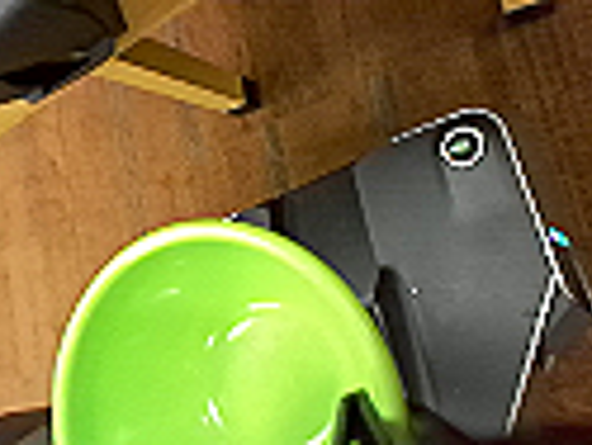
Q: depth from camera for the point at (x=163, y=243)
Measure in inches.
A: 5.7 inches.
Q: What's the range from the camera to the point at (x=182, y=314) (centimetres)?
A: 16.3 centimetres.
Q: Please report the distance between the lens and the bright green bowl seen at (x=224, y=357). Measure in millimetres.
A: 169 millimetres.
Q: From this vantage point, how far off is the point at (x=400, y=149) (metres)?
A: 0.620 metres.
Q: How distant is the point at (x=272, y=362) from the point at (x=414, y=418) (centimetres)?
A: 6.5 centimetres.
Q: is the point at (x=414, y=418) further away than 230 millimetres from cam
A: No.
